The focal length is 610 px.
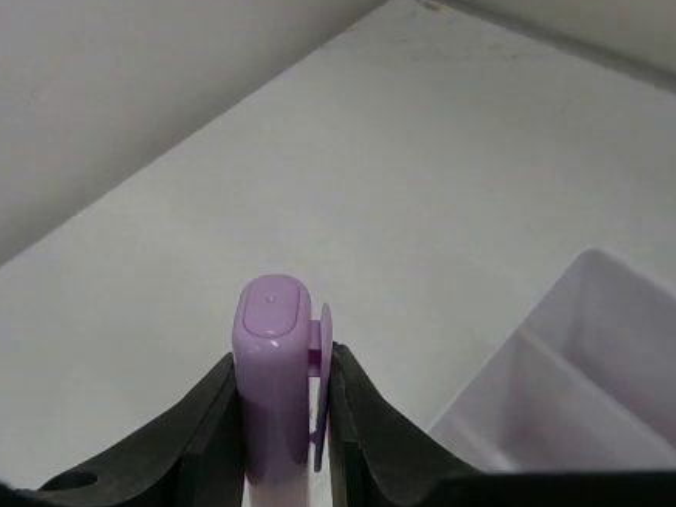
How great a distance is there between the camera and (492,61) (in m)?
0.61

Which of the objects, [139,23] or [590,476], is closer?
[590,476]

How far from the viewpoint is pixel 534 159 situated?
512 millimetres

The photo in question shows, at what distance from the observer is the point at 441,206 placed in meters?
0.51

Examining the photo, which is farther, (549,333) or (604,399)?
(549,333)

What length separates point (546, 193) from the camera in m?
0.49

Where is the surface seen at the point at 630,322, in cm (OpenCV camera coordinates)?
(13.7, 3.2, 29.0)

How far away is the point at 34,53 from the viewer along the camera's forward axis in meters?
0.58

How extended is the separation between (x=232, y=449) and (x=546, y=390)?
0.25m

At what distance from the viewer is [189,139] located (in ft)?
2.20

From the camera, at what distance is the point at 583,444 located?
0.30 m

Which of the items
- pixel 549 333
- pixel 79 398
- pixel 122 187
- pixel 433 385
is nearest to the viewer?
pixel 549 333

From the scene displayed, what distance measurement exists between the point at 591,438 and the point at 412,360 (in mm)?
153

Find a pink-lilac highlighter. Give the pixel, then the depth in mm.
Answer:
(276, 371), 106 mm

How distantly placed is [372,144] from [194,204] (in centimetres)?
18.2

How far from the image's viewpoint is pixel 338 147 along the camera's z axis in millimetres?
592

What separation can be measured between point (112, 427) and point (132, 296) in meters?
0.13

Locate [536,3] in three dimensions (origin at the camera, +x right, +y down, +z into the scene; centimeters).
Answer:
(20.0, -25.2, 63.5)
